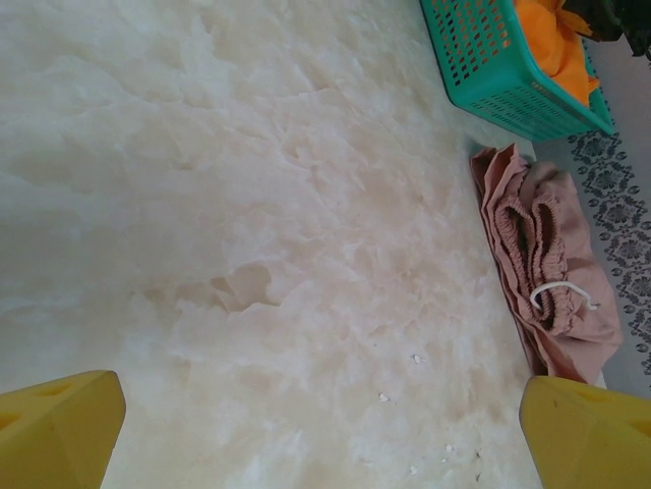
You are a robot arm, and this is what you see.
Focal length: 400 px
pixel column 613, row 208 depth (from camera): 63.9 centimetres
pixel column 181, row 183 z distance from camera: 22.3 centimetres
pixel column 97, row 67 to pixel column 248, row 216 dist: 11.2 centimetres
